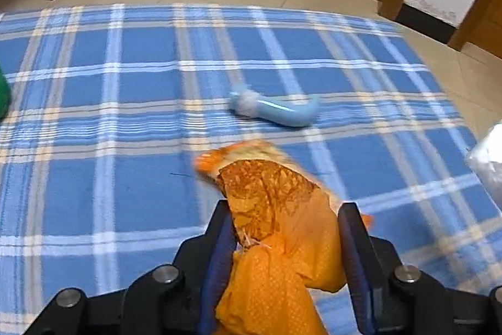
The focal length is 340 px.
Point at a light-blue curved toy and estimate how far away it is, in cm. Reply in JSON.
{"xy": [245, 101], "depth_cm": 24.2}
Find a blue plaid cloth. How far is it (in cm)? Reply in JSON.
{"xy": [83, 191], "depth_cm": 17.8}
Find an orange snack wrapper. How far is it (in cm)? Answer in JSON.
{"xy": [284, 215], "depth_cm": 11.1}
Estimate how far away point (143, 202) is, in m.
0.187
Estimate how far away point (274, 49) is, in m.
0.323
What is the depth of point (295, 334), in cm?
9.0
